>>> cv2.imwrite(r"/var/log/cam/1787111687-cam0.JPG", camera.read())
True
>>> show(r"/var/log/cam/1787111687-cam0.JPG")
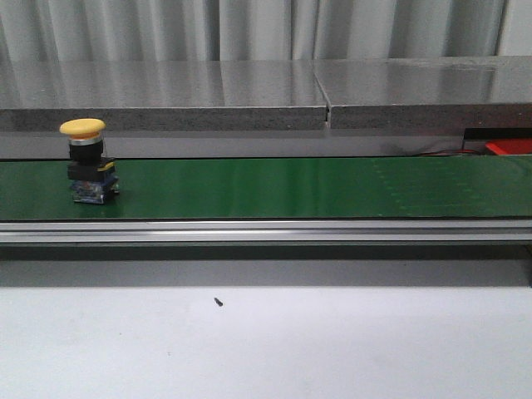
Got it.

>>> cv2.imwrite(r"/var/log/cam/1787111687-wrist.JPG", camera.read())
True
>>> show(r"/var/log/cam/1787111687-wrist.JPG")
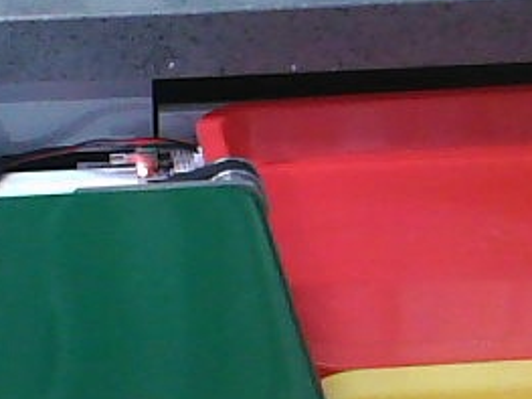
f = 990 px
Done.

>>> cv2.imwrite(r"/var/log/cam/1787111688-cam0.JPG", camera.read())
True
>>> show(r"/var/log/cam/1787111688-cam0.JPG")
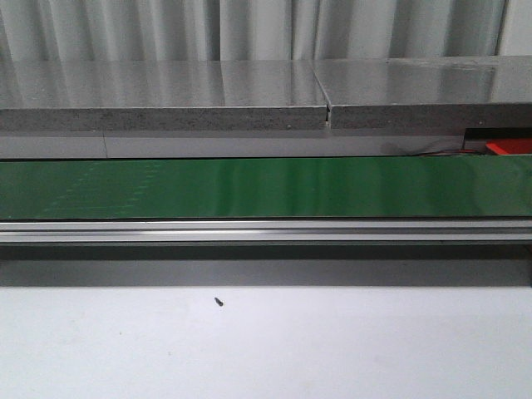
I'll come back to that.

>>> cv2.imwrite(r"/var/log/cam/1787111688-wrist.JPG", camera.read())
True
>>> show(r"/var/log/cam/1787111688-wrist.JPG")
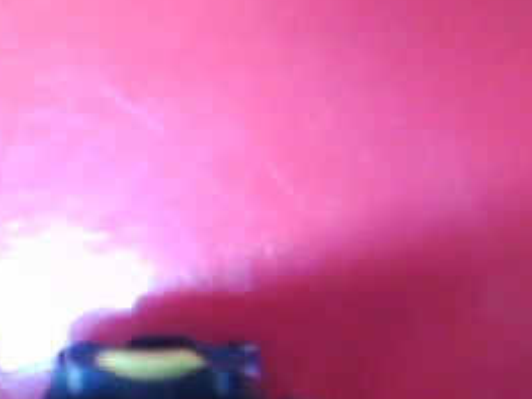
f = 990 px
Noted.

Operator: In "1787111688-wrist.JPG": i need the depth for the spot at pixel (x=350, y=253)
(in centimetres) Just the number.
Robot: 16.7
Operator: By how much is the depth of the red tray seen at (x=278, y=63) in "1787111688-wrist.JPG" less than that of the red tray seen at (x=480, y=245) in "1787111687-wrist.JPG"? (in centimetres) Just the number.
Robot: 35.2
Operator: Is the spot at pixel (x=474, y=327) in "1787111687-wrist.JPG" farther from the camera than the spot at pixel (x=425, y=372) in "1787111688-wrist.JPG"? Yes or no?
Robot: yes
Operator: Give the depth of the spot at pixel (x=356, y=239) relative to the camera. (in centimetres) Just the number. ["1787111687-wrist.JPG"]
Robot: 52.1
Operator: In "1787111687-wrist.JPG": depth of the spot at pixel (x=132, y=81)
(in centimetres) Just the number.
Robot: 57.9
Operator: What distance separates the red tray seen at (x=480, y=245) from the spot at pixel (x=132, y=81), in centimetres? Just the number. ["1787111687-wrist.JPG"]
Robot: 21.3
